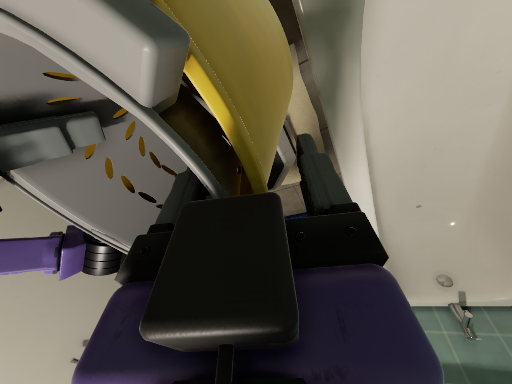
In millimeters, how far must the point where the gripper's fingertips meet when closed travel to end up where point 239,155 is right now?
62

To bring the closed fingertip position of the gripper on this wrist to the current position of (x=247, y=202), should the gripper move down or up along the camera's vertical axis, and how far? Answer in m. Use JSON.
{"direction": "down", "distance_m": 0.032}

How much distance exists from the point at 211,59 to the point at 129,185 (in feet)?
0.809

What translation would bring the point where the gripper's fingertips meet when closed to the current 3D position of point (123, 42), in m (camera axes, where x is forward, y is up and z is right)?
(-0.103, 0.012, -0.034)

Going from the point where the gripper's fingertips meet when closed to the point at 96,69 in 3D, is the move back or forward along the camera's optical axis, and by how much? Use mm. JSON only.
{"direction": "back", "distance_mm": 95}

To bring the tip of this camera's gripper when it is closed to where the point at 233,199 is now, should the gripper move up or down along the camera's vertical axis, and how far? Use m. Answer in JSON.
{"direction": "down", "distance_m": 0.032}

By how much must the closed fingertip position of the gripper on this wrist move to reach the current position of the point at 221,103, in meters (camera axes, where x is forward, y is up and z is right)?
(-0.074, 0.009, -0.013)

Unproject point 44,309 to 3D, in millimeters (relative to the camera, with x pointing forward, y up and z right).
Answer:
(871, -543, -977)

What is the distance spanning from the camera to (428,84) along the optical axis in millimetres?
696

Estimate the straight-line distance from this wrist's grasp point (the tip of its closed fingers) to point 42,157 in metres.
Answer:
0.175

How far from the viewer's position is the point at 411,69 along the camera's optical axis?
67.1 centimetres

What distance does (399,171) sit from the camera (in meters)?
0.971

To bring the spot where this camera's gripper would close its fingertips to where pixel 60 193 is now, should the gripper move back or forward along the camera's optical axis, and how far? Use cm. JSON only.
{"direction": "forward", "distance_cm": 3.5}

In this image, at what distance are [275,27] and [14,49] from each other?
230mm

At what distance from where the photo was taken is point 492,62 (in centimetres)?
62.9

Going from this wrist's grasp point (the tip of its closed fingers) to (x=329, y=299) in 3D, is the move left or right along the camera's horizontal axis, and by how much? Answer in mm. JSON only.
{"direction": "right", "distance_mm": 23}

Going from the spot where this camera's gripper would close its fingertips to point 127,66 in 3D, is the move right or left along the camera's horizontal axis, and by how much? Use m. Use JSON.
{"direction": "left", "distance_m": 0.036}

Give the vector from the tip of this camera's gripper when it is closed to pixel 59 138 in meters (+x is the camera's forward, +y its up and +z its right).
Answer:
(0.001, 0.015, -0.161)

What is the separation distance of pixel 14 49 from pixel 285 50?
24.6 cm

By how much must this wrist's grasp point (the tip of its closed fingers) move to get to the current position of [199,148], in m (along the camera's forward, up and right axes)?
(-0.061, -0.007, -0.026)
